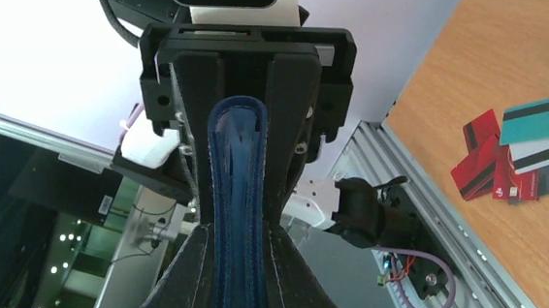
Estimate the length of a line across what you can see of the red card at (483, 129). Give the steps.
True span ≈ 4.8 cm
Edges: (465, 138), (496, 123)
Apparent span = √((496 − 465)² + (138 − 123)²) = 34 px
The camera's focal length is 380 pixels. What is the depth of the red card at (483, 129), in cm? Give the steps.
Distance = focal length × true span ÷ apparent span = 380 × 4.8 ÷ 34 = 53.6 cm
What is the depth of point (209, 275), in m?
0.073
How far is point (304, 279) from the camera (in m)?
0.064
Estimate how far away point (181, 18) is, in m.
0.234
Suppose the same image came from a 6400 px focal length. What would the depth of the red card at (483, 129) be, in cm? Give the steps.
Distance = focal length × true span ÷ apparent span = 6400 × 4.8 ÷ 34 = 903.5 cm
